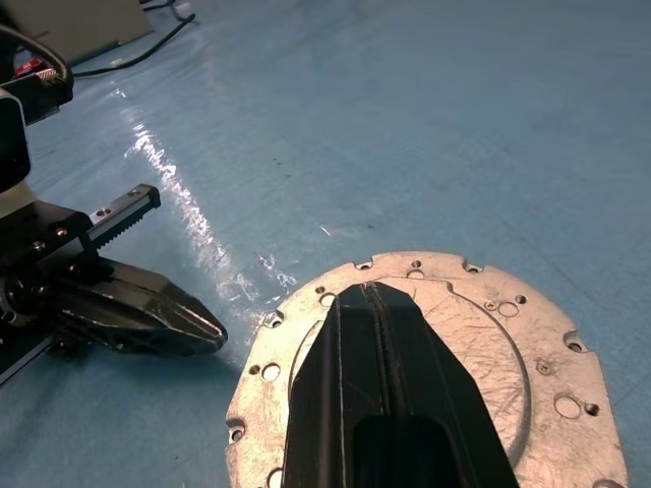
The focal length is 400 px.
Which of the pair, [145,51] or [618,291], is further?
[145,51]

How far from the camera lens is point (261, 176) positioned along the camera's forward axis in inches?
9.95

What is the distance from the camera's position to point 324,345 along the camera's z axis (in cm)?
7.5

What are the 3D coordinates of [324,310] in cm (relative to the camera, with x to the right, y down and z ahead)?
(0.1, 2.0, 12.1)

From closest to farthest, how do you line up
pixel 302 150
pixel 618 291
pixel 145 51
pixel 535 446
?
pixel 535 446 < pixel 618 291 < pixel 302 150 < pixel 145 51

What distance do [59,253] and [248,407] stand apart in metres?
0.113

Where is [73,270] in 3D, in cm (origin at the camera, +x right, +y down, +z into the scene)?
(-10.1, 1.0, 16.2)

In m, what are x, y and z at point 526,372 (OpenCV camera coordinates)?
(0.051, 0.031, 0.098)

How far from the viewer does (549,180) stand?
199 mm

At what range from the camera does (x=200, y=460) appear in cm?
14.0

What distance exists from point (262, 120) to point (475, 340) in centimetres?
24.8

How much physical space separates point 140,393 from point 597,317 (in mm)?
179

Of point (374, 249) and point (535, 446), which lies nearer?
point (535, 446)

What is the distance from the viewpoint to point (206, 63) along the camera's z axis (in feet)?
1.421

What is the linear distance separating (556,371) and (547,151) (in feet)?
0.509

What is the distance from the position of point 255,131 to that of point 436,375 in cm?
25.9

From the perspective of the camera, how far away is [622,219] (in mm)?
172

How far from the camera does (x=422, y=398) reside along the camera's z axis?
6.3 centimetres

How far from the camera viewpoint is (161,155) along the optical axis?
1.007ft

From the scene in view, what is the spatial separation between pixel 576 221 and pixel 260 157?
0.610 ft

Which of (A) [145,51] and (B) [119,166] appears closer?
(B) [119,166]

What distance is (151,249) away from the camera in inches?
9.00

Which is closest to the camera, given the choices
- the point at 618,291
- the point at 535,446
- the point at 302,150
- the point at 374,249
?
the point at 535,446
